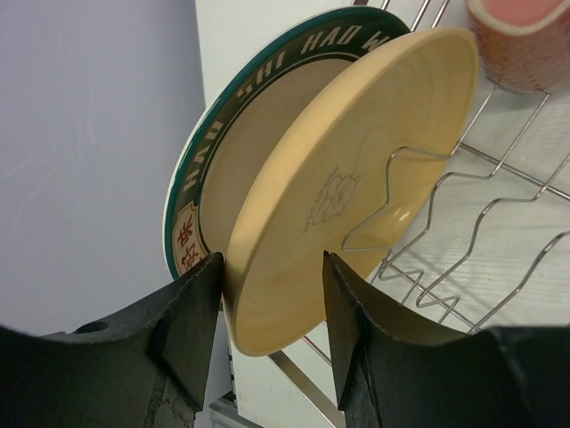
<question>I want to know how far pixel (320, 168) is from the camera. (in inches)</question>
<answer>7.0 in</answer>
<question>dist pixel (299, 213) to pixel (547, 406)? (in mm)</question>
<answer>164 mm</answer>
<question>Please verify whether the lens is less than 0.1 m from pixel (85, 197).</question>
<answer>nope</answer>
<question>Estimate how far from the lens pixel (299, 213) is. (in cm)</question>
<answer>19.2 cm</answer>
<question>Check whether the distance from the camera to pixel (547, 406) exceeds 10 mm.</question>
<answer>yep</answer>
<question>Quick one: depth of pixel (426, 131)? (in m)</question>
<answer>0.214 m</answer>
